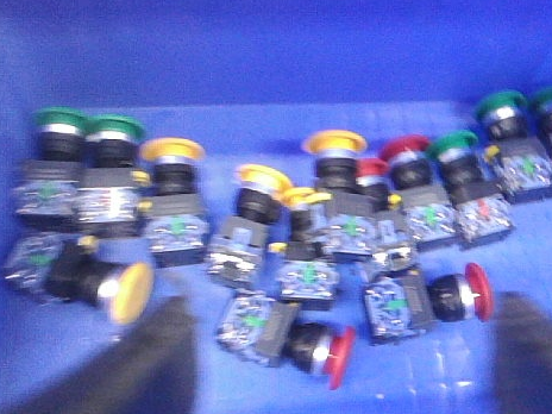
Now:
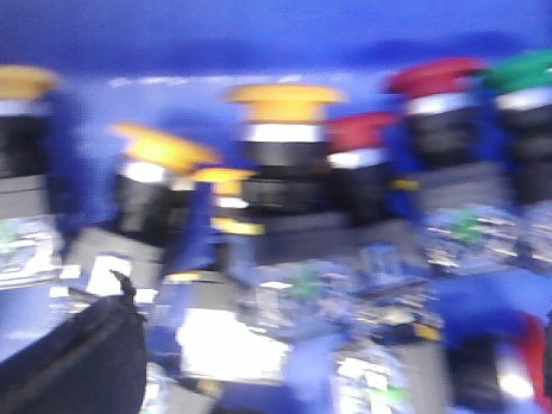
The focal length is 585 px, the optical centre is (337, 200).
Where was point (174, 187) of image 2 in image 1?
[273, 198]
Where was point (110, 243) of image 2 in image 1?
[240, 222]
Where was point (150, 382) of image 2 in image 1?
[259, 301]
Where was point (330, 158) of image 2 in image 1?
[356, 179]
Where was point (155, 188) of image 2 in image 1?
[264, 195]
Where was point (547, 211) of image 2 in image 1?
[469, 207]
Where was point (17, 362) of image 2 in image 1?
on the gripper
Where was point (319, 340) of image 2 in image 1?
[350, 295]
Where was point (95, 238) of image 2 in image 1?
[232, 219]
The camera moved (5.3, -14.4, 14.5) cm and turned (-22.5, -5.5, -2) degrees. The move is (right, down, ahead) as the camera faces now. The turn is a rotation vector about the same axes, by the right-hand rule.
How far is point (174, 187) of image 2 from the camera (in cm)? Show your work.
Match in image 1: (273, 198)
Lens distortion: small
Corrected for the turn = (273, 198) rotated by (22.5, 5.5, 2) degrees = (332, -46)
Parallax in y = -46 − 187 = -233 px
Pixels from centre = -46 − 200 = -246 px
Depth = (focal length × move down − pixels from centre × move ahead) / parallax = (585 × (-14.4) − (-246) × 14.5) / (-233) = (-8424 − (-3567)) / (-233) = -4857 / (-233) = 20.8 cm
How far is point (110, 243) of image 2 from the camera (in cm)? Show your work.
Match in image 1: (240, 222)
Lens distortion: small
Corrected for the turn = (240, 222) rotated by (22.5, 5.5, 2) degrees = (297, -19)
Parallax in y = -19 − 243 = -262 px
Pixels from centre = -19 − 200 = -219 px
Depth = (focal length × move down − pixels from centre × move ahead) / parallax = (585 × (-14.4) − (-219) × 14.5) / (-262) = (-8424 − (-3175.5)) / (-262) = -5248.5 / (-262) = 20.0 cm
